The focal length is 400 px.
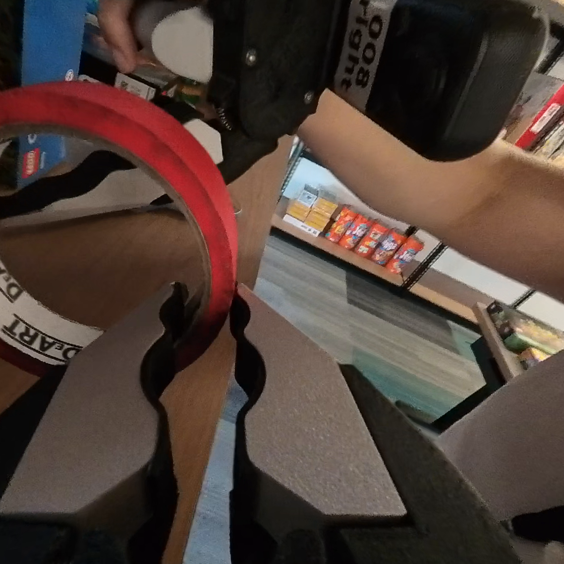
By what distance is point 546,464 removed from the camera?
0.934 feet

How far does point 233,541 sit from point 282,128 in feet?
0.68

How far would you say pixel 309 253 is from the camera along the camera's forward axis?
3229 mm

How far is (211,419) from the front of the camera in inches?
7.67

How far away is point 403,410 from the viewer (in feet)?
7.27

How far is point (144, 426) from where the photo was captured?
0.07 metres

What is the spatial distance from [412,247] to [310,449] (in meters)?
3.40

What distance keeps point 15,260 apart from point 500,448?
0.36m

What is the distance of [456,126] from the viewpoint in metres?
0.15

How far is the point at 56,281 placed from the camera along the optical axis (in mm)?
214

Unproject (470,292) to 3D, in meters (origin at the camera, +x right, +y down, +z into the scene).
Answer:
(1.606, 0.123, 3.916)

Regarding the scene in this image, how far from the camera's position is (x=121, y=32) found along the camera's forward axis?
180 mm

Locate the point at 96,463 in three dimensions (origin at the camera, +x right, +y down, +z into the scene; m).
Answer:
(-0.033, 0.033, 0.064)

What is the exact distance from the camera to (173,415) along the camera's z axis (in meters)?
0.18

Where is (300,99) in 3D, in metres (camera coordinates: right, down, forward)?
(0.006, -0.083, 0.200)
